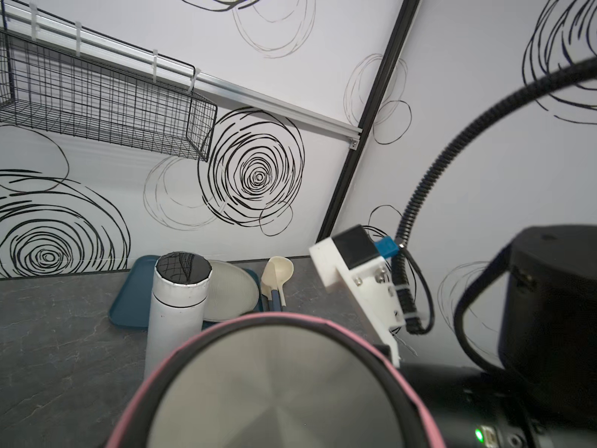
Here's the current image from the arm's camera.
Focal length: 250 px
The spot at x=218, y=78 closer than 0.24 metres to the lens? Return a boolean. false
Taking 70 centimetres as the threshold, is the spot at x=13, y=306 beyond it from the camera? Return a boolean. false
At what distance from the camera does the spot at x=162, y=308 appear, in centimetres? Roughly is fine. 26 centimetres
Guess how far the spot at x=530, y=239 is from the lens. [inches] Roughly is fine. 5 inches
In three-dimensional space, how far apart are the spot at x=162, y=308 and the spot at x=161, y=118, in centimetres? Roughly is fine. 39 centimetres
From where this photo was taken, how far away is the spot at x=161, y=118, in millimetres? 491 millimetres
